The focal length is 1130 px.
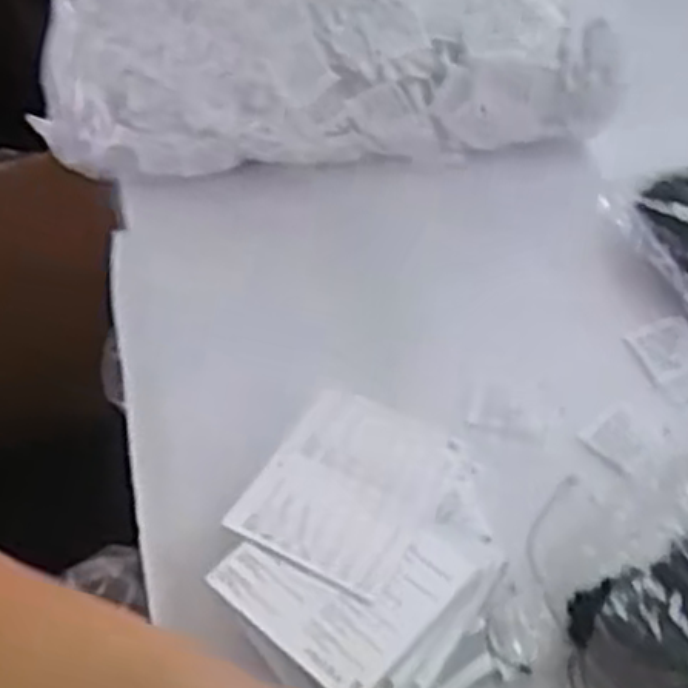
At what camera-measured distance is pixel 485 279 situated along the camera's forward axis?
756 mm

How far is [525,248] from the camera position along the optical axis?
75.9cm

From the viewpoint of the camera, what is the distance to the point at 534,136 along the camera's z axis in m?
0.79

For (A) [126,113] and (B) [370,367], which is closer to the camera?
(B) [370,367]

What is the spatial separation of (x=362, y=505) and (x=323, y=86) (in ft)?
1.06

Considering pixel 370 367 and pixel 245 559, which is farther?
pixel 370 367

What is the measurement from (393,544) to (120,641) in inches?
10.43

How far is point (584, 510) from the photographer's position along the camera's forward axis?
632 millimetres

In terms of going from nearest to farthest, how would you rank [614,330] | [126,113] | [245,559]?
[245,559], [614,330], [126,113]

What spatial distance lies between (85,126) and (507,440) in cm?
38.8

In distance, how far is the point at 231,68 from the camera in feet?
2.60

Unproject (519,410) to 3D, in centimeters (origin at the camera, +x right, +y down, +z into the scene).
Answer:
(10.5, 3.9, 67.5)

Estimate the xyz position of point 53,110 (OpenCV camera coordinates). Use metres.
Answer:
(-0.213, -0.172, 0.835)

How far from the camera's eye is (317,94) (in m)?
0.77

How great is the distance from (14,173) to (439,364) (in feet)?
1.85

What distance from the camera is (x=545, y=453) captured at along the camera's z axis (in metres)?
0.65

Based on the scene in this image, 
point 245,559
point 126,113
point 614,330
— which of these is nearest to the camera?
point 245,559

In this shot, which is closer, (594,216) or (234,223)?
(594,216)

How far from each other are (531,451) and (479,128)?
0.26 m

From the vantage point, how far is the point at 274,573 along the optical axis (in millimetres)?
556

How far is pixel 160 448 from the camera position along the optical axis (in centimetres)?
71.7

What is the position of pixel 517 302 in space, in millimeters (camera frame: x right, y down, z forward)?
(114, -28, 740)

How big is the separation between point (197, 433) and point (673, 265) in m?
0.32
